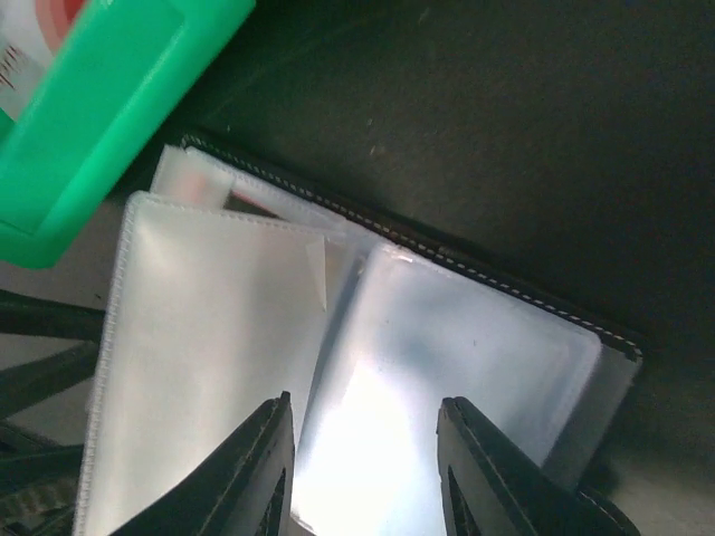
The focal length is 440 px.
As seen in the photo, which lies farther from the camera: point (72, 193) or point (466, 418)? Point (72, 193)
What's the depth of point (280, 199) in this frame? 138 millimetres
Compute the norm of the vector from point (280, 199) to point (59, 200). 70 millimetres
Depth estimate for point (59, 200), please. 137 millimetres
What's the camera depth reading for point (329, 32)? 129 millimetres
